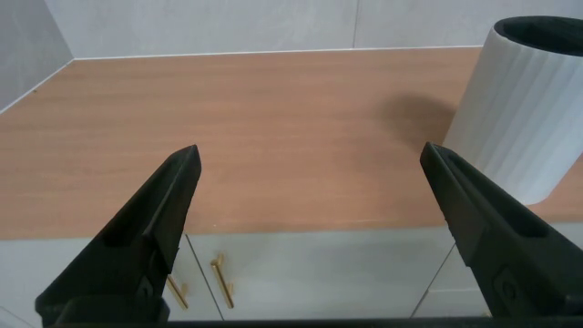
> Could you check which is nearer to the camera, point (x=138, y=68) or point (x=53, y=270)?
point (x=53, y=270)
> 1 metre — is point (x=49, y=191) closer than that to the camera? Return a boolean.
true
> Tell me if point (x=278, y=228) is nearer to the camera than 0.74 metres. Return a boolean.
true
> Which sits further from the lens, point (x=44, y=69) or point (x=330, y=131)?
point (x=44, y=69)
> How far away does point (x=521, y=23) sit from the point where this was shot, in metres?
0.367 metres
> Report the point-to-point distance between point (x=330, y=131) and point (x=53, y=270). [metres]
0.492 metres
